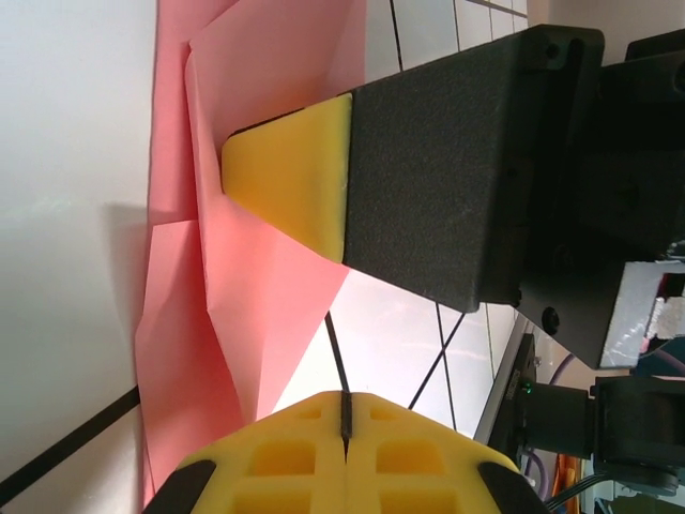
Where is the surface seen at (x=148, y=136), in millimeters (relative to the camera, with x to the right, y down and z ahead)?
(-43, -28, 94)

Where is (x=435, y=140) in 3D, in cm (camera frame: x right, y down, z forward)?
(1.9, -2.4, 8.7)

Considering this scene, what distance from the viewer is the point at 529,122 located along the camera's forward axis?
94mm

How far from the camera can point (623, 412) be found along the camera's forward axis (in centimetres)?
34.7

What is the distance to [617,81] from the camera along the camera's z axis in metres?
0.091

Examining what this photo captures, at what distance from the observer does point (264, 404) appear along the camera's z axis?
0.127 metres

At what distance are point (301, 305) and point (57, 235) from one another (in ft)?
0.251

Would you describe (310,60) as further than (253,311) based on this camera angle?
Yes

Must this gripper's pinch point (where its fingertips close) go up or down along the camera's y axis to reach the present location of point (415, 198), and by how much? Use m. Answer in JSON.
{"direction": "up", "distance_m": 0.047}

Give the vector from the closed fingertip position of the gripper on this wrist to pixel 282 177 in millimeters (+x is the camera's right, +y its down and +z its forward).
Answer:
(-15, -53, 3)

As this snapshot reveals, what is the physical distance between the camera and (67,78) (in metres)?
0.080

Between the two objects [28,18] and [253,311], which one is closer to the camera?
[28,18]

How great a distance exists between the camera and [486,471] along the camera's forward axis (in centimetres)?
6.1

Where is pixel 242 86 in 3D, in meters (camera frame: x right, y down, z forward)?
(-0.027, -0.048, 0.117)

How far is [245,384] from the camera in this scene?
120 mm

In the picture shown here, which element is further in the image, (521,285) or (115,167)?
(521,285)

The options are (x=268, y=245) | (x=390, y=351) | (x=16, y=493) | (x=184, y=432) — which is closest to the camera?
(x=16, y=493)

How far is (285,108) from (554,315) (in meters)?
0.097

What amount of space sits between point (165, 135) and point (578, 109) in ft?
0.306

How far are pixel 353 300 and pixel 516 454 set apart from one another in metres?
0.315

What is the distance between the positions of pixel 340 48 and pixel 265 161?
0.276ft

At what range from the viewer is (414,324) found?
22.1 centimetres

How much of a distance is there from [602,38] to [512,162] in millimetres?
31

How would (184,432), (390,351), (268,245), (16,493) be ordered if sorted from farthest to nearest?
(390,351) → (268,245) → (184,432) → (16,493)

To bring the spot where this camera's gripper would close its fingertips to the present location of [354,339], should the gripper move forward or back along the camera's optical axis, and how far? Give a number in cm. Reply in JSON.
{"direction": "forward", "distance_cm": 7.7}

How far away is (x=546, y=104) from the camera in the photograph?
94 millimetres

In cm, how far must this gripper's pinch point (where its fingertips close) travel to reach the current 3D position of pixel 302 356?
5.0
